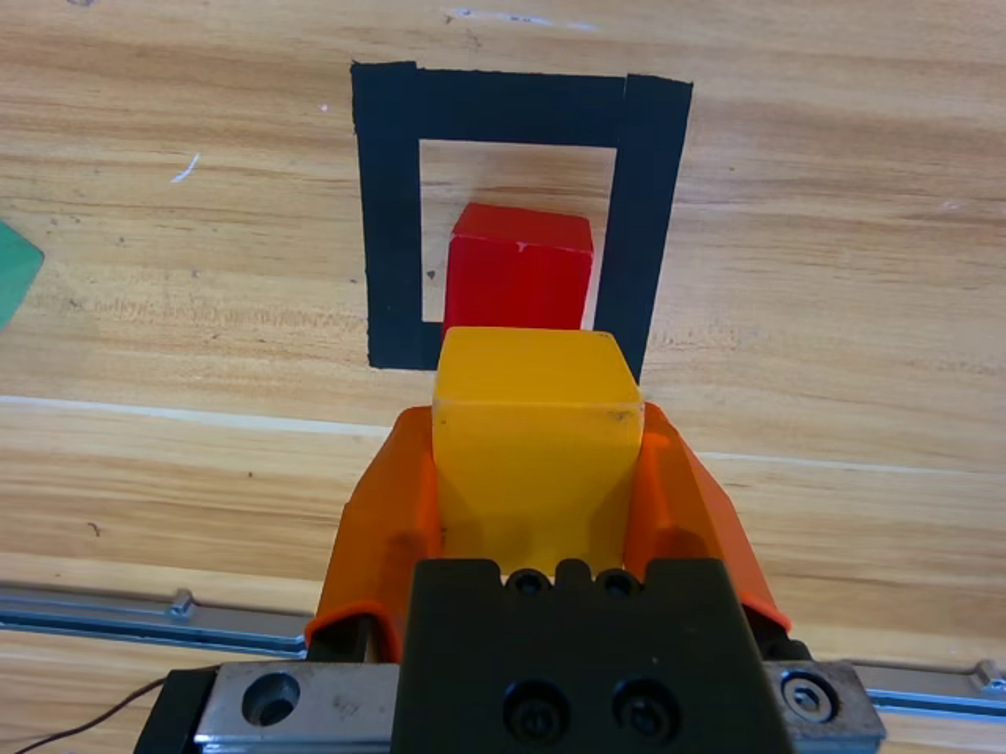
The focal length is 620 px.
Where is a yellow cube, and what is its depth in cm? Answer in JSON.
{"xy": [536, 407], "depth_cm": 11.7}
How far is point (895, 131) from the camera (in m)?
0.18
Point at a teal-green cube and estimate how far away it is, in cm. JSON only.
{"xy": [19, 258], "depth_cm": 21.4}
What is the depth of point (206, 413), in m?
0.25
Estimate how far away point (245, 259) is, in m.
0.22
